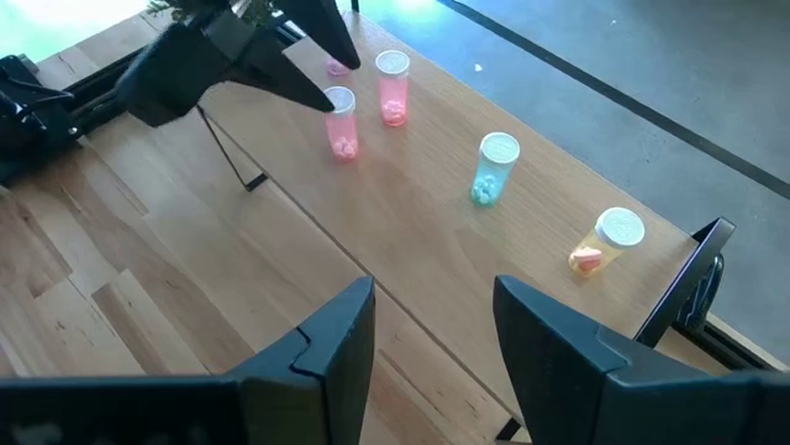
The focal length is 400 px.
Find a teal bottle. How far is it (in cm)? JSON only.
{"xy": [494, 167], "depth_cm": 27.6}
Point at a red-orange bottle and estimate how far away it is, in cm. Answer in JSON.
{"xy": [605, 241], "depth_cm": 24.7}
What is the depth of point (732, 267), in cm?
136.1
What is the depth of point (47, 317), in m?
0.42
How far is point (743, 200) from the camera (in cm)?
149.0
